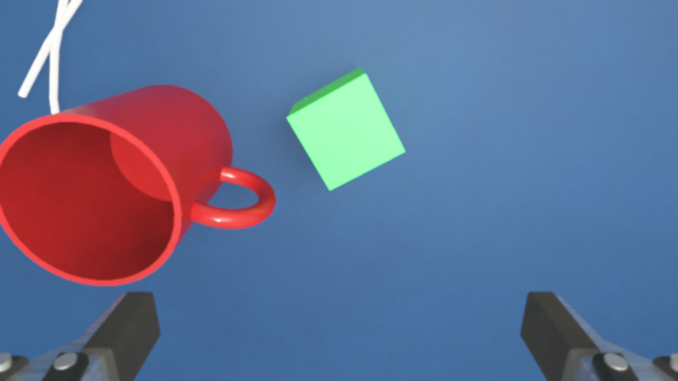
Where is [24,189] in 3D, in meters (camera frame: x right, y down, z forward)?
(-0.147, 0.000, 0.197)

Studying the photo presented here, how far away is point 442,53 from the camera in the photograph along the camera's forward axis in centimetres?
25.8

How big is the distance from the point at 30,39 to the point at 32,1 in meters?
0.022

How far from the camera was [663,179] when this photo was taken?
0.950 feet

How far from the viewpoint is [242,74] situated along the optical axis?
0.262m

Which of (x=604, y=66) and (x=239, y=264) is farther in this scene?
(x=239, y=264)

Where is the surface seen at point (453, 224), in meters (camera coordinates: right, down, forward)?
(0.082, 0.025, 0.300)

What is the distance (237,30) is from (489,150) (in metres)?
0.178

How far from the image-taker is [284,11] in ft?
0.817

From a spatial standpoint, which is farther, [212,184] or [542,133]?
[542,133]

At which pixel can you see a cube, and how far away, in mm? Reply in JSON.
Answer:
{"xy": [344, 128], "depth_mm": 227}

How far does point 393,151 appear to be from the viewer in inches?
9.11

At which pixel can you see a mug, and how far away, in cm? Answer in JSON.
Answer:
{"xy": [114, 189], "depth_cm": 26.4}

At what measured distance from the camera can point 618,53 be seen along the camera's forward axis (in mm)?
260

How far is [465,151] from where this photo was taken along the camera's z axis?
28.1 cm

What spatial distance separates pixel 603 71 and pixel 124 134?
274mm

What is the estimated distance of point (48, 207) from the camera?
0.690ft

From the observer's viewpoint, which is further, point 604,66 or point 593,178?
point 593,178

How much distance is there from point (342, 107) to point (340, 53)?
53 millimetres
